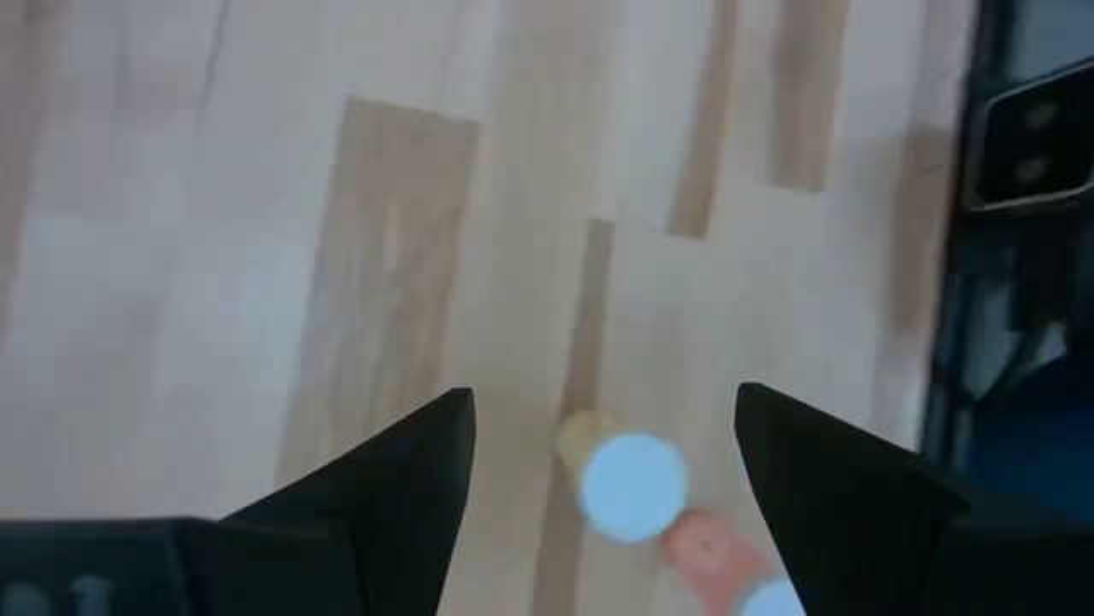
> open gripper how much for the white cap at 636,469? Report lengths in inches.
1.1 in.
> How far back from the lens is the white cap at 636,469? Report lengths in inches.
5.4 in.
